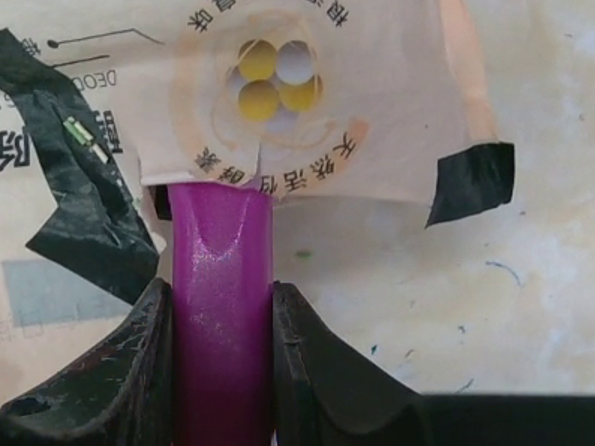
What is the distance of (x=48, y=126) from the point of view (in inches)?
5.72

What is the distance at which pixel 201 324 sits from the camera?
5.03 inches

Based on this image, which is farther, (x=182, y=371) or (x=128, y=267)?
(x=128, y=267)

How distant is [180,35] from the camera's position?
127 millimetres

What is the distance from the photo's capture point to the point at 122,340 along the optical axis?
10.2cm

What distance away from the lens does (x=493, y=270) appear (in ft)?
0.752

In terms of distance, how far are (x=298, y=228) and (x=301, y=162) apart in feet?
0.254

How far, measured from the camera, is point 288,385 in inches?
4.00

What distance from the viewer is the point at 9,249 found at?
0.141m

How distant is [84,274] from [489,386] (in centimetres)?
16.7

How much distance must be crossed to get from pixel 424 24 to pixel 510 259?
116 millimetres

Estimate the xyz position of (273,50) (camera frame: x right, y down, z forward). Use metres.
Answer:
(-0.005, -0.038, 0.130)

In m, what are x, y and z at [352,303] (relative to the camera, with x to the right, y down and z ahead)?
(0.020, 0.030, 0.221)

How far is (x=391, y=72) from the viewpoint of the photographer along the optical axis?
14.1 centimetres

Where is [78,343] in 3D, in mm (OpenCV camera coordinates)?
(-54, 30, 142)

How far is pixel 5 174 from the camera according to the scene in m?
0.142

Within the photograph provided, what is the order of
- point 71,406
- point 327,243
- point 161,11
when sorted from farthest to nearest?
point 327,243 > point 161,11 > point 71,406

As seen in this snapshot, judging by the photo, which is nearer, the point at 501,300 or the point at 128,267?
the point at 128,267

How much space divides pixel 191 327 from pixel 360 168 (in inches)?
2.14

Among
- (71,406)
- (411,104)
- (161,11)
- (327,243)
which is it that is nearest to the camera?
(71,406)

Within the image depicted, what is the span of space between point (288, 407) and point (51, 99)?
0.315 feet

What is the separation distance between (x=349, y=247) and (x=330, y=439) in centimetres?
15.5
